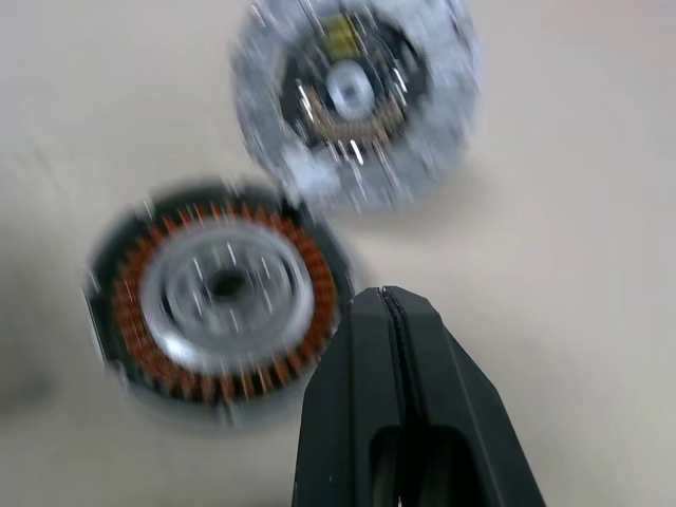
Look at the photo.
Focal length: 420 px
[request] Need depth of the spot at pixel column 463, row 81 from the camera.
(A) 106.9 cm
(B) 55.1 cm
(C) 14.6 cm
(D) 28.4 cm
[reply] (C) 14.6 cm
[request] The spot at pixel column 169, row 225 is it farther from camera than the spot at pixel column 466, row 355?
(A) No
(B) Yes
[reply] (B) Yes
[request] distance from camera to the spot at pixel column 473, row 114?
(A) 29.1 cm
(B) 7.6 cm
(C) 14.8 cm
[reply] (C) 14.8 cm
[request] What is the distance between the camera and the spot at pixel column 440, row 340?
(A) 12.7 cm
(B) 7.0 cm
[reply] (B) 7.0 cm
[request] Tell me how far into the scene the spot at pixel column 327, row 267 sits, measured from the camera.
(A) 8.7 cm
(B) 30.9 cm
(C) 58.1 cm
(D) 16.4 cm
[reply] (D) 16.4 cm
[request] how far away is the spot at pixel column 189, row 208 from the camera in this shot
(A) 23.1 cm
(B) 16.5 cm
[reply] (B) 16.5 cm
